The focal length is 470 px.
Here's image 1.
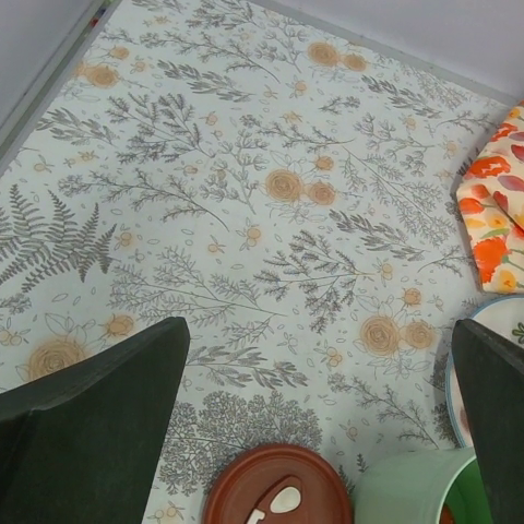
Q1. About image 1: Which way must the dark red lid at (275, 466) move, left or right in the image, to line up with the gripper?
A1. right

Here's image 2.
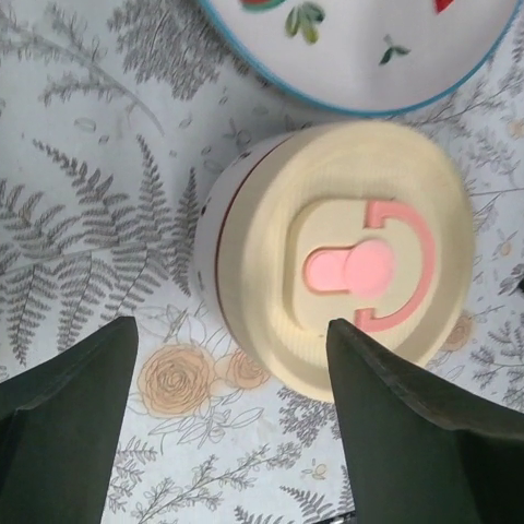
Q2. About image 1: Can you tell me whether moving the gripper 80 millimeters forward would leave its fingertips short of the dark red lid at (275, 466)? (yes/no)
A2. No.

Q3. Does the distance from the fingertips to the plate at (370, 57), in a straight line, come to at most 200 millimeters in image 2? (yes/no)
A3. Yes.

